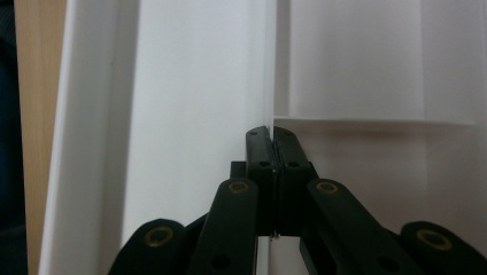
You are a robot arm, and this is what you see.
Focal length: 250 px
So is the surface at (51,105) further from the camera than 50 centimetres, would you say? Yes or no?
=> no
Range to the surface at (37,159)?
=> 0.265 metres
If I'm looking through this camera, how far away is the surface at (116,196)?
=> 0.172 metres
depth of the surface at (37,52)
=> 0.263 metres
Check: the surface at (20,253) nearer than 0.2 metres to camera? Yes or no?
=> no
